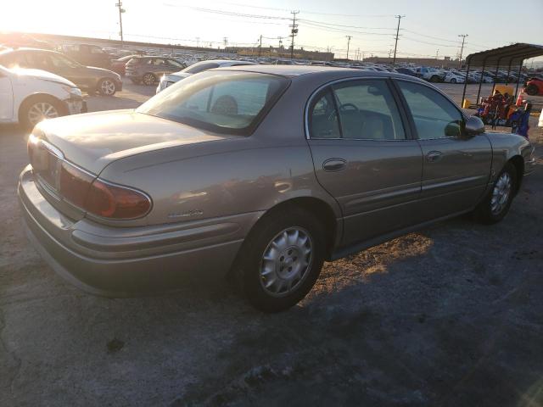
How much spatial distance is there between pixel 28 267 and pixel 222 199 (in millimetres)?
1940

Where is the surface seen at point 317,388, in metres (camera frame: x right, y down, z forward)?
(0.24, 0.97, 2.31)

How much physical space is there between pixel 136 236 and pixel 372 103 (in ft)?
7.06

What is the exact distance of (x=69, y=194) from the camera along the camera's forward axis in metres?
2.42

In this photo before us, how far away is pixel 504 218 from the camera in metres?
5.18

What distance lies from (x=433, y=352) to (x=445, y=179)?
1.69 metres

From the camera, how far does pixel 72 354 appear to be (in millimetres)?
2459

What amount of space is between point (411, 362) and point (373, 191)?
1.19 metres

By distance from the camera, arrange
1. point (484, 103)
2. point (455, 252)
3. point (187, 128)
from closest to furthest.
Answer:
point (187, 128) → point (455, 252) → point (484, 103)

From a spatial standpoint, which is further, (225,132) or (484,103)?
(484,103)

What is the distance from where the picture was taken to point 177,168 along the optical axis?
7.43 ft

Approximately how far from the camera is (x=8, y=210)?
4465 millimetres

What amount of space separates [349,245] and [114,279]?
68.4 inches

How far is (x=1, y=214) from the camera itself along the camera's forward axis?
4.36m

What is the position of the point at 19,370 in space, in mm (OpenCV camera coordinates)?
(-1328, 877, 2316)

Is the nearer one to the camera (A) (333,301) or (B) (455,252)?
(A) (333,301)

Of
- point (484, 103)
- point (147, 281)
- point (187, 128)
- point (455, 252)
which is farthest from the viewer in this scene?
point (484, 103)

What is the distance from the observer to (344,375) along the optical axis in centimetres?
242

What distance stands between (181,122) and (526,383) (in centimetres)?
261

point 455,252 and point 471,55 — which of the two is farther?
point 471,55

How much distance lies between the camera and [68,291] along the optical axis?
10.1 ft

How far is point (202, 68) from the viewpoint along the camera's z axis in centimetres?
1156

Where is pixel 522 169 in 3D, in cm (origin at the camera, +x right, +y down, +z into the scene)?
(283, -39, 498)
